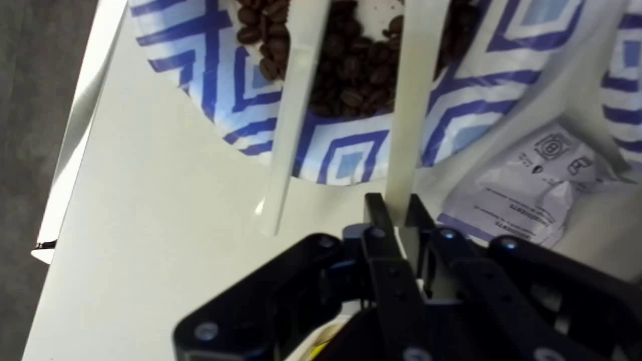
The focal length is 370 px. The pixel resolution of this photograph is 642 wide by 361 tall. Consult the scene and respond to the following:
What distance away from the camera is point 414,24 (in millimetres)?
117

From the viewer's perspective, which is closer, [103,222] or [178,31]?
[178,31]

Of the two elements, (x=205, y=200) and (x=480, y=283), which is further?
(x=205, y=200)

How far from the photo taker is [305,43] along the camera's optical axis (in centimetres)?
13.7

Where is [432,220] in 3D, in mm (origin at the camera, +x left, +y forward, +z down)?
(-42, 141, 15)

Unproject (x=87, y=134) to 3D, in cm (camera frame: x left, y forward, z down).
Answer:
(13.9, 21.7, -2.8)

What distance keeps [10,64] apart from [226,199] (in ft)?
4.642

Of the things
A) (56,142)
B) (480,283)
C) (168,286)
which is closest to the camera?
(480,283)

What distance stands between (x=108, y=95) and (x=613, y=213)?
0.276 m

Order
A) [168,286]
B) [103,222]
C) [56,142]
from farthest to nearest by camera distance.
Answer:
[56,142] > [168,286] > [103,222]

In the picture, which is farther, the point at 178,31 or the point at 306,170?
the point at 306,170

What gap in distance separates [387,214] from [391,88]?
5.8 centimetres

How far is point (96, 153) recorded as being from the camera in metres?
0.221

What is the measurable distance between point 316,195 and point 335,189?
0.012 m

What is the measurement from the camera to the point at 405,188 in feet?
0.494

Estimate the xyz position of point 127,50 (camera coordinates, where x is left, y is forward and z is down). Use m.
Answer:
(0.098, 0.184, -0.065)

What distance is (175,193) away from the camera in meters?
0.228

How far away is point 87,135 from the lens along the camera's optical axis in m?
0.219

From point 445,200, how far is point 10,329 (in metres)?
2.639

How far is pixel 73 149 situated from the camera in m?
0.263

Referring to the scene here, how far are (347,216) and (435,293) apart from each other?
0.324 ft

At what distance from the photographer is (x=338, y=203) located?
21.5 cm

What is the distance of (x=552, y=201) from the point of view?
0.184 m
